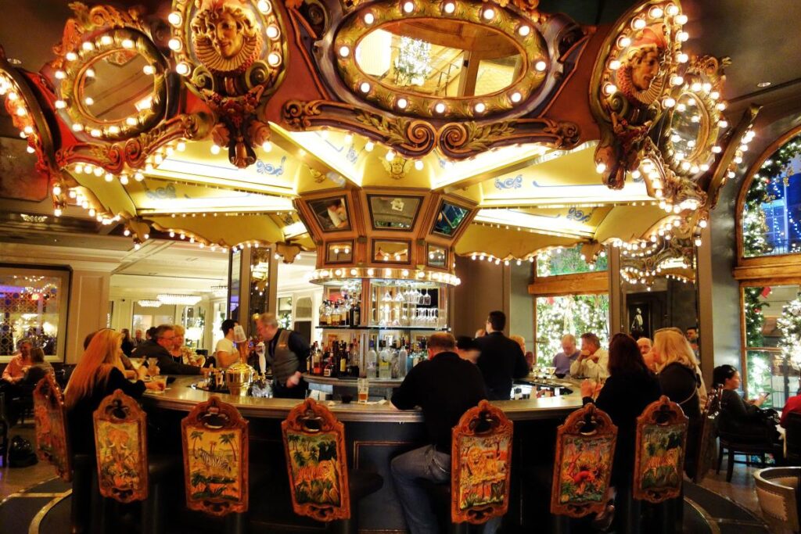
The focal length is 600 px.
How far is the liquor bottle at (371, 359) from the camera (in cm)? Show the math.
Endpoints: (371, 339), (371, 378)
Actual size ≈ 39.1 cm
Apparent size = 378 − 339 = 39 px
Depth = focal length × actual size ÷ apparent size = 600 × 39.1 ÷ 39 = 601.5 cm
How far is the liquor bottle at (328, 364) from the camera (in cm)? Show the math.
Endpoints: (330, 352), (327, 376)
Actual size ≈ 24.0 cm
Apparent size = √((330 − 327)² + (376 − 352)²) = 24 px
Depth = focal length × actual size ÷ apparent size = 600 × 24.0 ÷ 24 = 600.0 cm
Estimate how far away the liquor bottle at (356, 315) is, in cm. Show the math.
Endpoints: (355, 301), (355, 326)
Actual size ≈ 26.2 cm
Apparent size = 326 − 301 = 25 px
Depth = focal length × actual size ÷ apparent size = 600 × 26.2 ÷ 25 = 628.8 cm
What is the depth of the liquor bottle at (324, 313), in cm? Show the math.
Endpoints: (325, 300), (324, 325)
Actual size ≈ 26.0 cm
Apparent size = √((325 − 324)² + (325 − 300)²) = 25 px
Depth = focal length × actual size ÷ apparent size = 600 × 26.0 ÷ 25 = 624.0 cm
